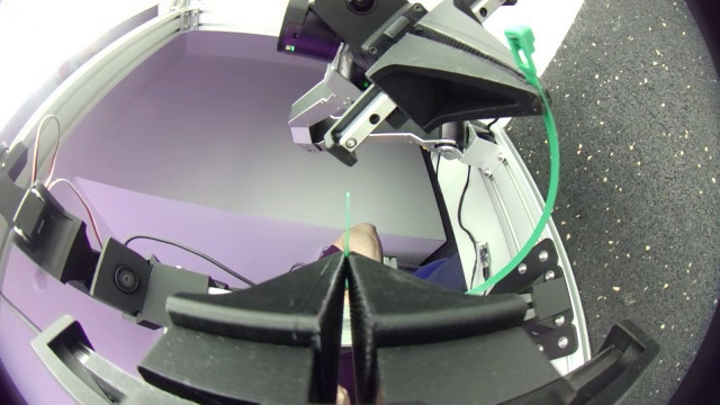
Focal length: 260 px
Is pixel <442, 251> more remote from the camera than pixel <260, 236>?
yes
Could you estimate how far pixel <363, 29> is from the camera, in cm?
approx. 13.3 cm
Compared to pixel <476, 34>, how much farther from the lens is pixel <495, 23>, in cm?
approx. 34.0 cm
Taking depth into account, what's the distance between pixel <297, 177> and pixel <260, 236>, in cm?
approx. 43.0 cm
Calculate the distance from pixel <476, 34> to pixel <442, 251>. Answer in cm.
approx. 175.3 cm
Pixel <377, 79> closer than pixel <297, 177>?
yes
